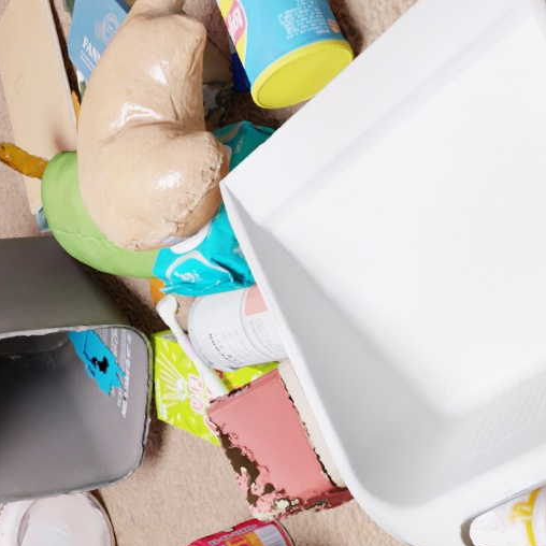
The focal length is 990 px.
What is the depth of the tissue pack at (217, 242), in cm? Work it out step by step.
Opposite edges: (223, 126), (200, 296)
Actual size ≈ 12.8 cm
Size in the image = √((223 − 200)² + (296 − 126)²) = 172 px
Depth = focal length × actual size ÷ size in the image = 990 × 12.8 ÷ 172 = 73.7 cm
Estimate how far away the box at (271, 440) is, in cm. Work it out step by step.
Opposite edges: (264, 374), (327, 509)
Actual size ≈ 9.9 cm
Size in the image = √((327 − 264)² + (509 − 374)²) = 149 px
Depth = focal length × actual size ÷ size in the image = 990 × 9.9 ÷ 149 = 65.8 cm
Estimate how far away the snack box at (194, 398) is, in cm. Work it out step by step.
Opposite edges: (154, 333), (274, 369)
Actual size ≈ 11.1 cm
Size in the image = √((274 − 154)² + (369 − 333)²) = 125 px
Depth = focal length × actual size ÷ size in the image = 990 × 11.1 ÷ 125 = 87.9 cm
